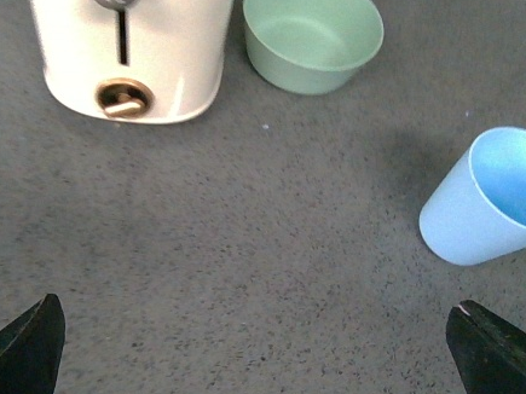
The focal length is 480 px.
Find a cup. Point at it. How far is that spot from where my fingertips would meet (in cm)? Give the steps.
Where the fingertips would meet: at (251, 315), depth ≈ 10.2 cm
Cup: at (514, 193), depth ≈ 34.0 cm
Forward = object depth − fingertip depth = 34.0 − 10.2 = 23.8 cm
Right of the fingertips ≈ 20.8 cm
Down from the fingertips ≈ -3.5 cm
Straight-line distance = √(forward² + right² + down²) = √(23.8² + 20.8² + (-3.5)²) = 31.8 cm
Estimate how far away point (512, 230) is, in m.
0.288
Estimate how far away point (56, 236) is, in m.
0.325
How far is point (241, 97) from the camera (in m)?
0.406
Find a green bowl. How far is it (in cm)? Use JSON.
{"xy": [312, 28], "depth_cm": 45.2}
